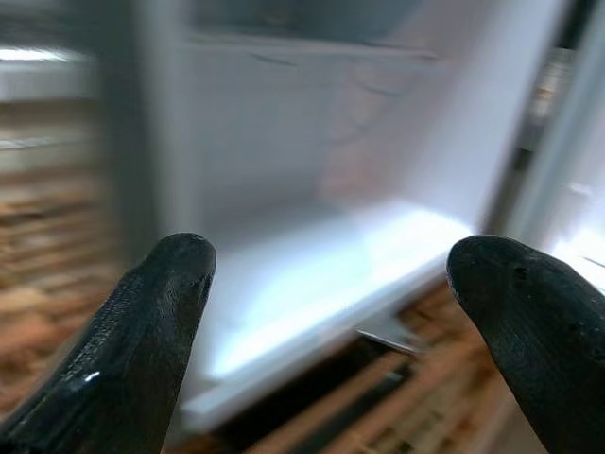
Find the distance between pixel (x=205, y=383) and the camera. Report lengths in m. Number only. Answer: 0.246
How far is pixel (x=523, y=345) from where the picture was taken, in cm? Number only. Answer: 7.6
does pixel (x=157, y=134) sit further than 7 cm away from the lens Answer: yep
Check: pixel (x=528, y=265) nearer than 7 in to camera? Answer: yep
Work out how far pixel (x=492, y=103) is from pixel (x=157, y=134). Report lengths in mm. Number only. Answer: 388
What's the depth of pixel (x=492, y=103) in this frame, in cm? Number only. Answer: 41.8
